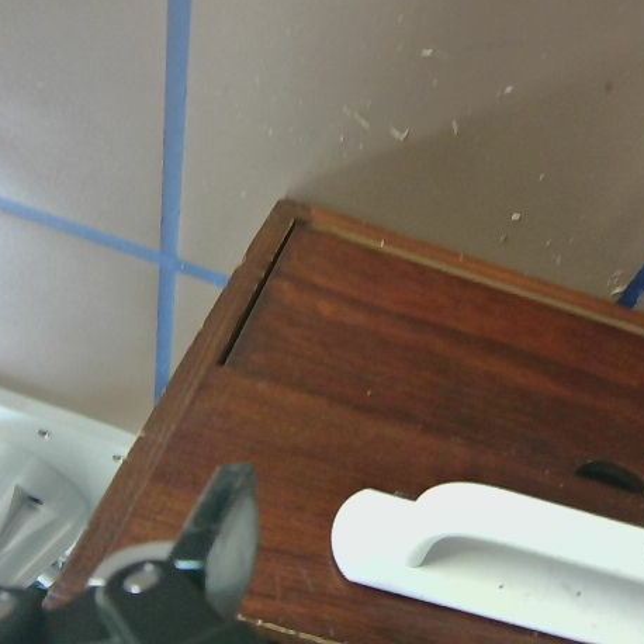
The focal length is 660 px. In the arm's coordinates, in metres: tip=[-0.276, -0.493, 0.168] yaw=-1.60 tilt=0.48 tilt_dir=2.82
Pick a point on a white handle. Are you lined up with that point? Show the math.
White handle: at (513, 558)
Spot straight below the gripper: (493, 155)
Offset right in the image ≈ 0.018 m
Offset up in the image ≈ -0.049 m
Image right, in the arm's axes = (cos(yaw), sin(yaw)) = (cos(-1.60), sin(-1.60)) = (-0.029, -1.000)
Image up, in the arm's axes = (-sin(yaw), cos(yaw)) = (1.000, -0.029)
Move = offset right × image right + offset up × image up = 0.018 × (-0.029, -1.000) + (-0.049) × (1.000, -0.029) = (-0.050, -0.017) m
New position = tip + move = (-0.276, -0.493) + (-0.050, -0.017) = (-0.326, -0.510) m
Distance to move = √((-0.050)² + (-0.017)²) = 0.053 m
Lined up (within 0.02 m)? 0.053 ≥ 0.02, so no
